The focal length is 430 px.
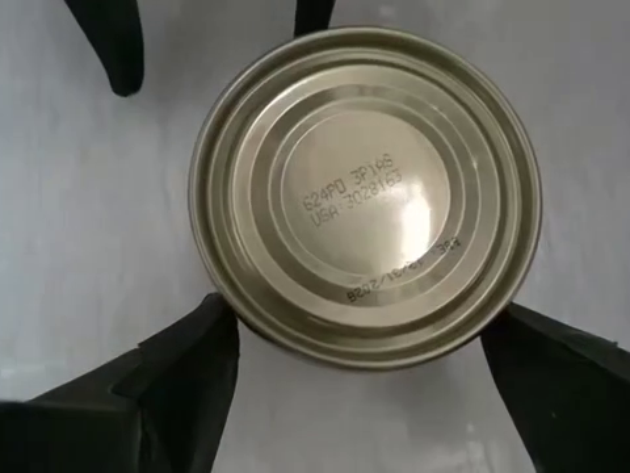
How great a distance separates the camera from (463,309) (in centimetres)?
8.8

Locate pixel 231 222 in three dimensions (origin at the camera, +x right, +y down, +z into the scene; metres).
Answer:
(-0.018, -0.003, 0.092)

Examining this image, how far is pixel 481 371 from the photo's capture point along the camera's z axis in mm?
136

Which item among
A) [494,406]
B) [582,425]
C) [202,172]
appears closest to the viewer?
[582,425]

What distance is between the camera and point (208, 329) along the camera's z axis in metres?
0.085

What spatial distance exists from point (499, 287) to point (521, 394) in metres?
0.023

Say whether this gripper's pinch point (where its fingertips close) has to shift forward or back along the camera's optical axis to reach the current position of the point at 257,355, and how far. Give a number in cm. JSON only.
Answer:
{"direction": "forward", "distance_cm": 2.6}

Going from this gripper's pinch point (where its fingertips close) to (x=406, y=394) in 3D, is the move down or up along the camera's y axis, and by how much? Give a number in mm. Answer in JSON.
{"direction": "down", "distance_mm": 31}

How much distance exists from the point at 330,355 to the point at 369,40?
69 millimetres

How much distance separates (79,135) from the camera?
0.148 meters

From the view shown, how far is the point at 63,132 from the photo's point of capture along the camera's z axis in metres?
0.148

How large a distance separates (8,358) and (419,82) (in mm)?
145

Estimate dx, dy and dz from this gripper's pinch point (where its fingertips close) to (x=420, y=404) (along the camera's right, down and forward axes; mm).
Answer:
(22, 34, 24)

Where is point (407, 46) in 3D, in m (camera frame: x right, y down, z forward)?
(0.021, -0.043, 0.095)

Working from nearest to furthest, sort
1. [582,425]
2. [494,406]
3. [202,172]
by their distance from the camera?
[582,425], [202,172], [494,406]

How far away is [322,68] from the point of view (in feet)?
0.310

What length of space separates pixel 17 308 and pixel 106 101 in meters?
0.075

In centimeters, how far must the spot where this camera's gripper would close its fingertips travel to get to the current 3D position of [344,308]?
2.2

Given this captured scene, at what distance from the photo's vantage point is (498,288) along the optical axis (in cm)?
8.8

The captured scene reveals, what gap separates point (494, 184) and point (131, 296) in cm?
11.2

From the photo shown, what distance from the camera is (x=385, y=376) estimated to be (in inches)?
5.31

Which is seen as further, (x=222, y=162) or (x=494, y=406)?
(x=494, y=406)

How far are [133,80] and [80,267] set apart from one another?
62 millimetres

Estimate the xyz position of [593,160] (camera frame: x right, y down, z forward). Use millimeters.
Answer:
(100, -27, 151)

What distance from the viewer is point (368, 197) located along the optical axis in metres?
0.092

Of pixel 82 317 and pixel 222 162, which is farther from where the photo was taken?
pixel 82 317

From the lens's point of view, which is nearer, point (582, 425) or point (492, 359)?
point (582, 425)
